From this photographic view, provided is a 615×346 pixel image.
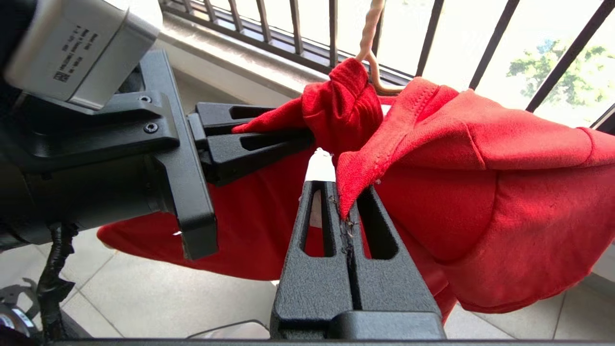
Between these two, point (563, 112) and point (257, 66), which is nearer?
point (563, 112)

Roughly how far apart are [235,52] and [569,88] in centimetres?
96.6

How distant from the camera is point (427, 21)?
717 mm

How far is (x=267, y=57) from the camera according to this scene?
1.048m

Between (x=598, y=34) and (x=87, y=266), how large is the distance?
5.076 ft

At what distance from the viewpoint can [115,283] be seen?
41.49 inches

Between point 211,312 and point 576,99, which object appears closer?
point 576,99

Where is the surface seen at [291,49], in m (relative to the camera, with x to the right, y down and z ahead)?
(-0.054, -0.394, 0.968)

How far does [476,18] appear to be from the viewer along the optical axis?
0.654 m

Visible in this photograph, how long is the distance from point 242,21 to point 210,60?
0.185m

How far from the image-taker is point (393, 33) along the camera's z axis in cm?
78.4

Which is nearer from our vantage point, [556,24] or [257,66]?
[556,24]

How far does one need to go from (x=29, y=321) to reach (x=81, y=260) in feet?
2.556

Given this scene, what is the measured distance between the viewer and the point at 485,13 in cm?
63.8

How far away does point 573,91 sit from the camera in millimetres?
664

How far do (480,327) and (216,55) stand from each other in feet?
3.829

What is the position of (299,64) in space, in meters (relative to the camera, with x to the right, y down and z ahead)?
(-0.031, -0.358, 0.999)

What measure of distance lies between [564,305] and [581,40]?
643mm

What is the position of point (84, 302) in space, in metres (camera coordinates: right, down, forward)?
(-0.749, 0.424, 1.028)

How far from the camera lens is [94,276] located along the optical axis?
3.528ft

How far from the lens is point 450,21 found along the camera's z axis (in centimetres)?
68.6
